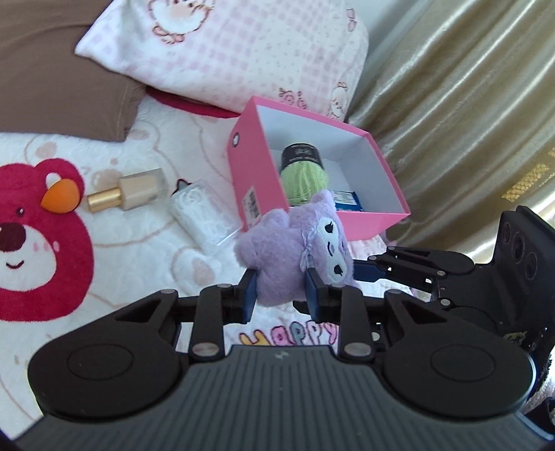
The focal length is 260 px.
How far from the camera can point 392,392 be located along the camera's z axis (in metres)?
0.046

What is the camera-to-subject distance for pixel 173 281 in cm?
27.8

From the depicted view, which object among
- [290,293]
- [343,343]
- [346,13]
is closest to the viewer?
[343,343]

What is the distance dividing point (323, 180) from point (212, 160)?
180 millimetres

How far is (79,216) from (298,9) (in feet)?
1.757

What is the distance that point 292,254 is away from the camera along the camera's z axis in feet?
0.486

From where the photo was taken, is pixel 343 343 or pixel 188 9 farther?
pixel 188 9

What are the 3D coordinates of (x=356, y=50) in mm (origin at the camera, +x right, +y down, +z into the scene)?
(207, -442, 579)

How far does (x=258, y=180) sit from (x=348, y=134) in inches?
10.67

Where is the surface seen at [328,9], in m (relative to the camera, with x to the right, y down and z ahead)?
(0.110, -0.469, 0.451)

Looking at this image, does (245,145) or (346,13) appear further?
(346,13)

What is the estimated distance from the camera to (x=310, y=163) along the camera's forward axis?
1.334ft

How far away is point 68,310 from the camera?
18.9 cm

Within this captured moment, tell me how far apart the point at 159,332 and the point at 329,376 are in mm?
49

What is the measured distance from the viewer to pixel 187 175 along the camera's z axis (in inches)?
14.32

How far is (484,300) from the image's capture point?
0.135m

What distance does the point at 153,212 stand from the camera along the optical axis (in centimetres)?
31.0

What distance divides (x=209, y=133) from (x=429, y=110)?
0.651m

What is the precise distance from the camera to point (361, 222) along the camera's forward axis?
393 millimetres

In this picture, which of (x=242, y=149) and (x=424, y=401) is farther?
(x=242, y=149)

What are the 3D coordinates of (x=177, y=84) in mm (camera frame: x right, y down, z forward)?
(-161, -203, 348)

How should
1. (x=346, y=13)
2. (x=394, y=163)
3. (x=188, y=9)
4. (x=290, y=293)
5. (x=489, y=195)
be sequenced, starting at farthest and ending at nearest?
1. (x=394, y=163)
2. (x=489, y=195)
3. (x=346, y=13)
4. (x=188, y=9)
5. (x=290, y=293)

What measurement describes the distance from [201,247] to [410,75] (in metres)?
0.808
